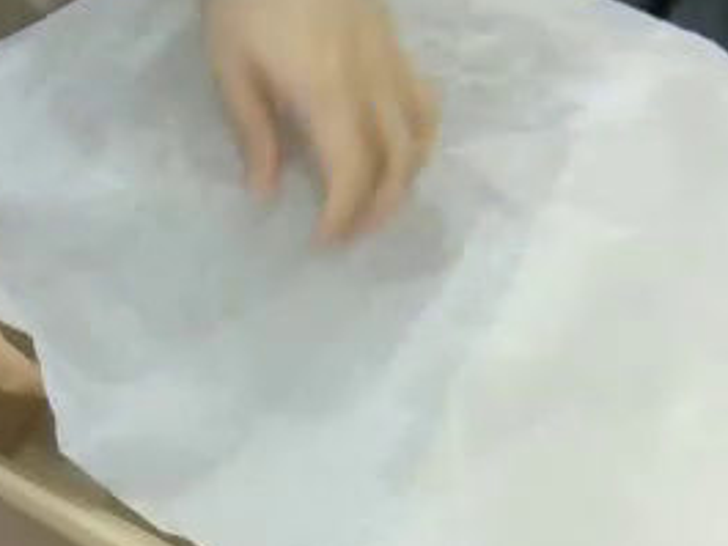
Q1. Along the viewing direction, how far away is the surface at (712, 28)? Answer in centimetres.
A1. 59.4 cm

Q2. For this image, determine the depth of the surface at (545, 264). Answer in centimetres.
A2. 42.2 cm

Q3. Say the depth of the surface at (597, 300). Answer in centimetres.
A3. 41.6 cm

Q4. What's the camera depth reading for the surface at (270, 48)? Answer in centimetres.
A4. 39.7 cm

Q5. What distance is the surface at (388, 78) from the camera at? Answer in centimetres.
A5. 40.5 cm

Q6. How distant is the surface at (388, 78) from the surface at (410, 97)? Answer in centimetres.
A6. 1.3 cm

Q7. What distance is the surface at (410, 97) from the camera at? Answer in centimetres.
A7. 41.1 cm

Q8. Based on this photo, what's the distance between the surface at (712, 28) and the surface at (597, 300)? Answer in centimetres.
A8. 27.2 cm

